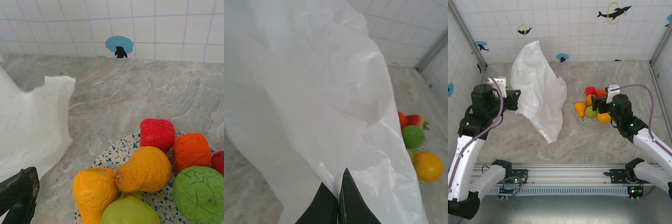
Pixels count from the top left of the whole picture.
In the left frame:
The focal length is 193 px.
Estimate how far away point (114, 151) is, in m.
0.349
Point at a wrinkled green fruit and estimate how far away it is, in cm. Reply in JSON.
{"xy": [200, 193], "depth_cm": 21.9}
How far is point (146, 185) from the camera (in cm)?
25.8
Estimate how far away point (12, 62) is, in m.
0.654
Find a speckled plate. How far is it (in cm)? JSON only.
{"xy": [110, 155], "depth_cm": 34.4}
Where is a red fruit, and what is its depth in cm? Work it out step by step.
Position in the image: (156, 133)
Opposite edges: (140, 133), (175, 136)
Span in the image = sqrt((175 - 140)**2 + (136 - 133)**2) = 35 px
Actual span ~ 5.7 cm
Distance = focal length * actual span / span in the image = 193 * 5.7 / 35 = 31.4 cm
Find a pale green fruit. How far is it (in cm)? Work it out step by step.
Position in the image: (128, 210)
Opposite edges: (105, 209), (154, 209)
Span in the image = 154 - 105 = 49 px
Actual span ~ 5.9 cm
Distance = focal length * actual span / span in the image = 193 * 5.9 / 49 = 23.2 cm
